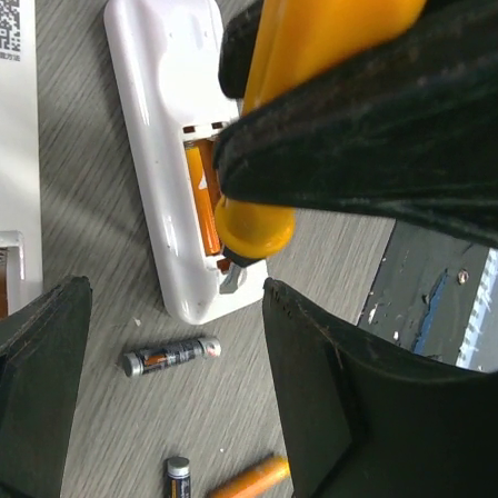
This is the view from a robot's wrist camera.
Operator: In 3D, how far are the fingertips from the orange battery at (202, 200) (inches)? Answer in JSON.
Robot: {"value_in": 1.5}
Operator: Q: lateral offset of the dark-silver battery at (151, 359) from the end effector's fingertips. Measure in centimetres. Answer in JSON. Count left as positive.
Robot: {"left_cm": 1.0}
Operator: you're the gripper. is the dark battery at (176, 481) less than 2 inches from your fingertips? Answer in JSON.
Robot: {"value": false}
